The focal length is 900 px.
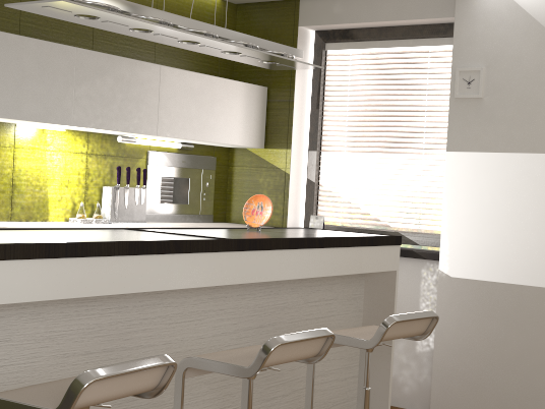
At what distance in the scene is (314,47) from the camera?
6367mm

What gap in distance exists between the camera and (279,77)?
6352mm

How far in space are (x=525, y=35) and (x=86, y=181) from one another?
275 cm

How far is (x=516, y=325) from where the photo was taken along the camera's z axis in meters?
5.13

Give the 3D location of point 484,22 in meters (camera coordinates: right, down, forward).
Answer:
(1.26, -1.08, 5.30)

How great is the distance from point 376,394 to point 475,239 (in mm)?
1091

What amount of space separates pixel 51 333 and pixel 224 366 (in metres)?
0.69

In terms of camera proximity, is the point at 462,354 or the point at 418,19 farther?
the point at 418,19

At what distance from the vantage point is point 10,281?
2988 millimetres

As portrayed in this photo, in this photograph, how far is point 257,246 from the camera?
3995mm

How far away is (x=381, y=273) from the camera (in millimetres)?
5072

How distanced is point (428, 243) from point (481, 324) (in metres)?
0.73

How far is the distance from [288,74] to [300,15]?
1.35 feet

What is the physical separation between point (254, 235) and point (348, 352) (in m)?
1.12

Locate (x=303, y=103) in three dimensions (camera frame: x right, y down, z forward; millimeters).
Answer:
(221, -711, 6363)

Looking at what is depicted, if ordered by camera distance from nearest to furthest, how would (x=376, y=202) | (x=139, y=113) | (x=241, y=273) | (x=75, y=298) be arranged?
(x=75, y=298) → (x=241, y=273) → (x=139, y=113) → (x=376, y=202)

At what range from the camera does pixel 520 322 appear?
16.8ft

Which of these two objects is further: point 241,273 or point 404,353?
point 404,353

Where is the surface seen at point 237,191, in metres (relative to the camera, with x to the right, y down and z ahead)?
(-0.25, -0.09, 6.56)

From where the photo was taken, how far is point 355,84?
6.20 m

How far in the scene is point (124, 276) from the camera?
338cm

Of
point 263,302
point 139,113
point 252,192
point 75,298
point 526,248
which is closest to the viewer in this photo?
point 75,298

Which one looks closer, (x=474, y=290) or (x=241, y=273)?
(x=241, y=273)
